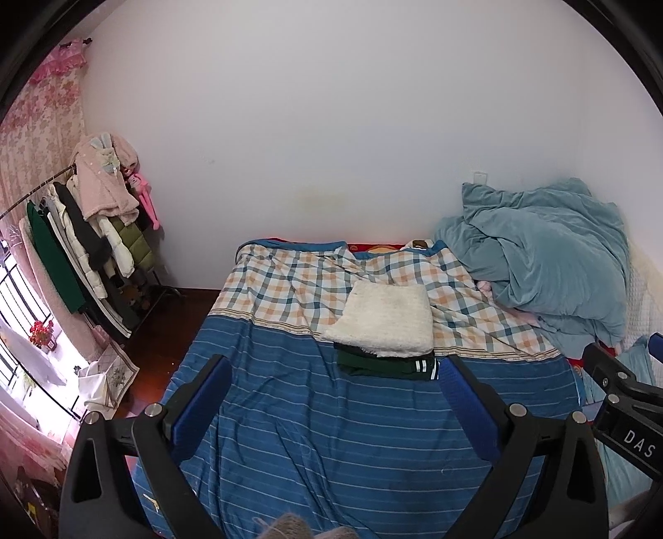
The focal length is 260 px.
Work out which of the folded cream fleece garment located at x=383, y=320 and the spot at pixel x=319, y=297 is closer to the camera. -> Between the folded cream fleece garment located at x=383, y=320 and the spot at pixel x=319, y=297, the one closer to the camera is the folded cream fleece garment located at x=383, y=320.
Roughly how far is the folded cream fleece garment located at x=383, y=320 from the spot at pixel x=420, y=384 in the actual scene? [m] Round it. -> Measured in 3D, the distance from the folded cream fleece garment located at x=383, y=320 to the spot at pixel x=420, y=384 is 0.24 m.
The spot at pixel x=497, y=322 is how far from the camera? [m] Round it. -> From the lens, the spot at pixel x=497, y=322 is about 0.79 m away.
